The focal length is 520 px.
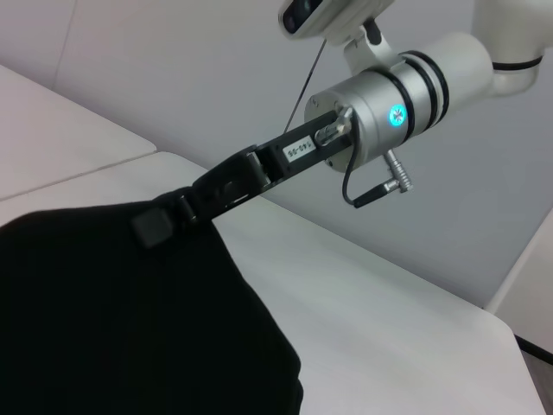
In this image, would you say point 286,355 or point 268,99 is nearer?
point 286,355

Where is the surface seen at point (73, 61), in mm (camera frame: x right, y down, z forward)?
(-297, -224, 802)

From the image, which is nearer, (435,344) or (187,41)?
(435,344)

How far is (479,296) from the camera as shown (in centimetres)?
74.1

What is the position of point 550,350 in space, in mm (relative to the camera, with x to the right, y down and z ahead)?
(1078, 541, 2045)

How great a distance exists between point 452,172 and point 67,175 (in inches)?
18.92

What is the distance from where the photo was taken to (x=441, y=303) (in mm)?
696

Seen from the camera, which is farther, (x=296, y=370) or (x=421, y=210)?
(x=421, y=210)

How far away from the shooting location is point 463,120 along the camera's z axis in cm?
68.3

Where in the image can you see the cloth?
[122,320]

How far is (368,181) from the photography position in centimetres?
74.1

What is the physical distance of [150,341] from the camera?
36.6 centimetres

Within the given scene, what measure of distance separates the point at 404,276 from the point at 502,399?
0.225 m

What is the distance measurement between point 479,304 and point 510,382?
183 mm

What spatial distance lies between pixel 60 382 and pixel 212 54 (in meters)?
0.541

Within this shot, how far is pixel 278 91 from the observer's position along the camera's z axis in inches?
29.12

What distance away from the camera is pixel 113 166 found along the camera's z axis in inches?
25.80

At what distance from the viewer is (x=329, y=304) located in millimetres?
562
